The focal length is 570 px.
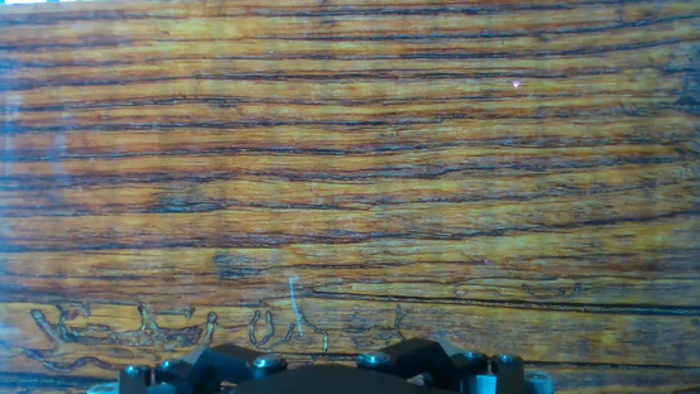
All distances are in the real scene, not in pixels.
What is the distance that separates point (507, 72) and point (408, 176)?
0.107 m

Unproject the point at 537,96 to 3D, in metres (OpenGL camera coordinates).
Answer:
(0.140, 0.075, -0.431)

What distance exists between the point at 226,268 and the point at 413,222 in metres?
0.143

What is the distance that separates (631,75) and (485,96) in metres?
0.110

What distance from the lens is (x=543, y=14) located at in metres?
0.430

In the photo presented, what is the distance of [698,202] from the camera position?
1.439 feet

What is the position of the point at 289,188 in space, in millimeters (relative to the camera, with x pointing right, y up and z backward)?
(-45, 6, -424)

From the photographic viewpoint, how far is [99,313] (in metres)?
0.418

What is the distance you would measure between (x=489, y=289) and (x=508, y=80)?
15.7 centimetres

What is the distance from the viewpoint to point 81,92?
1.364 ft

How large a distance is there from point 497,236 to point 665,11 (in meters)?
0.210

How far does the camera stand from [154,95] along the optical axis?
418 mm

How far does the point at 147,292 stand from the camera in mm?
420

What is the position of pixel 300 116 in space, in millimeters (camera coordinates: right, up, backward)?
(-37, 60, -423)

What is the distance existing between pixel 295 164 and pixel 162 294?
137mm

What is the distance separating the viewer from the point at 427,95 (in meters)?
0.427

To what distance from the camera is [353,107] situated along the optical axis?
0.425 meters

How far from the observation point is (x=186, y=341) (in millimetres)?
422
